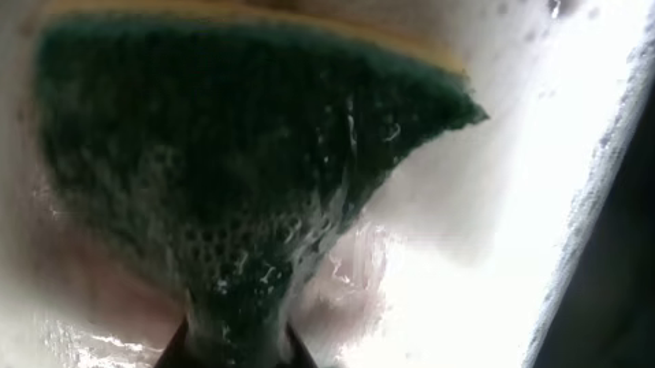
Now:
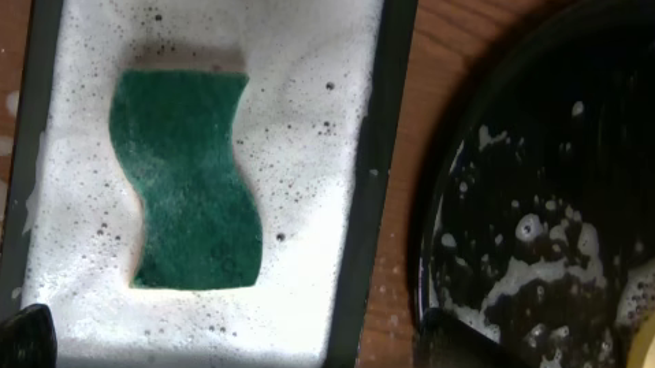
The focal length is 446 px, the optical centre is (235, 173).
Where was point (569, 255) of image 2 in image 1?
out of view
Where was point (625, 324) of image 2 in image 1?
out of view
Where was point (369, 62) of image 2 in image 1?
out of view
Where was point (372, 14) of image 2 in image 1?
out of view
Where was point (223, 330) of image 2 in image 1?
out of view
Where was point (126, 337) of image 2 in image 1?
out of view
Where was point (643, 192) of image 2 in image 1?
out of view
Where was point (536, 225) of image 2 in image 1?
out of view
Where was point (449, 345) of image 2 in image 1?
on the gripper
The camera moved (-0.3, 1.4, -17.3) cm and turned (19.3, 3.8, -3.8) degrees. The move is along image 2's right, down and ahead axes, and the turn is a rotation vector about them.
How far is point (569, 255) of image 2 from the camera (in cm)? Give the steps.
Match in image 1: out of view, so can't triangulate
Estimated depth ≈ 29.5 cm
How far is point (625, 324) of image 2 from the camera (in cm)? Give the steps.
Match in image 1: out of view, so can't triangulate
Estimated depth ≈ 30.7 cm
